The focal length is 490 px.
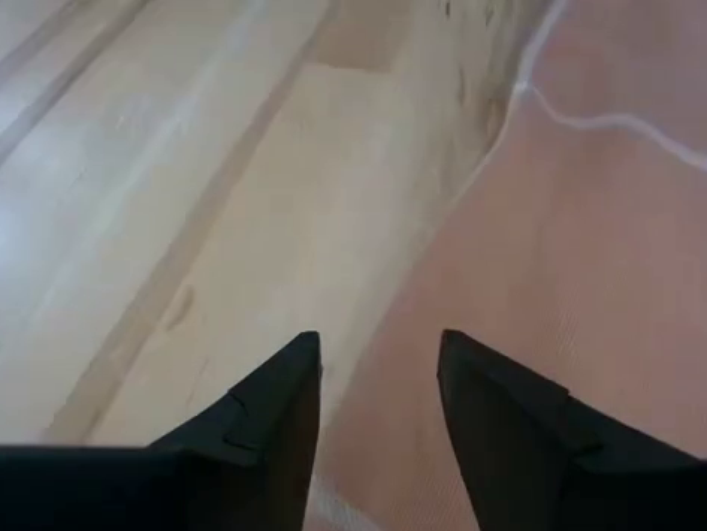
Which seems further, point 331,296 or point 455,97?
point 455,97

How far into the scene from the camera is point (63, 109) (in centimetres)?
24.7

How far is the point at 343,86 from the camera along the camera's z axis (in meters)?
0.25

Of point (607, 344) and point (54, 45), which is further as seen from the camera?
point (54, 45)

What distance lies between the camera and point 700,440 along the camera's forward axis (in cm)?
14.9

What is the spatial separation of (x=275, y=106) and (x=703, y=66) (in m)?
0.21

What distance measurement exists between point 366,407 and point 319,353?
6.9 cm

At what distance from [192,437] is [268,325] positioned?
113mm

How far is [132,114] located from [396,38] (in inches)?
5.89

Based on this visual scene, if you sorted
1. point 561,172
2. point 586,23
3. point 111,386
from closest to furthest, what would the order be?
point 111,386 < point 561,172 < point 586,23

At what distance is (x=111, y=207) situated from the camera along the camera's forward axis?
8.10 inches

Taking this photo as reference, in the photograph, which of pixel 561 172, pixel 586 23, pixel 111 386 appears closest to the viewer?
pixel 111 386

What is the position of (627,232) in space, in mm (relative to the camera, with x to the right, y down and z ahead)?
(105, -13, 193)

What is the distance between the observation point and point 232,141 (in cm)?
22.8

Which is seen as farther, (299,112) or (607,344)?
(299,112)

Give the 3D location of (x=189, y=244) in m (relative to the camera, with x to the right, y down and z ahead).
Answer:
(-0.067, -0.008, 0.193)

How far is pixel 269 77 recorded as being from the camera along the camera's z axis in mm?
257

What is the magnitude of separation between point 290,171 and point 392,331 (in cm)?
9.0

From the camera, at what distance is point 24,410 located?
0.505 feet

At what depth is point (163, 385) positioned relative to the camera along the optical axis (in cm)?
15.9

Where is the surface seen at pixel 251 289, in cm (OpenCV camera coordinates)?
(-3.9, 0.9, 18.0)

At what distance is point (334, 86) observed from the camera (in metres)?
0.25
